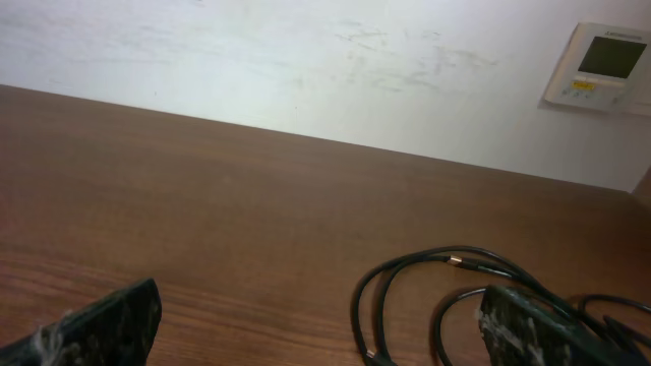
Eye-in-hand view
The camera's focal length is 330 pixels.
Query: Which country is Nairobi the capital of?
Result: Kenya
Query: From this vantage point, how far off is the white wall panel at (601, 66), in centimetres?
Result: 52.3 cm
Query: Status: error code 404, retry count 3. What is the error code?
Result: 404
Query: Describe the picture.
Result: Black cables lie on a brown wooden surface beside a white wall with a small panel with a dark screen, and two dark gripper fingers show at the bottom.
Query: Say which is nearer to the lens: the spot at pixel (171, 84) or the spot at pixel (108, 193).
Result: the spot at pixel (108, 193)
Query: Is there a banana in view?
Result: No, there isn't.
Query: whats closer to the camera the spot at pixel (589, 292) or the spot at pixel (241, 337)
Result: the spot at pixel (241, 337)
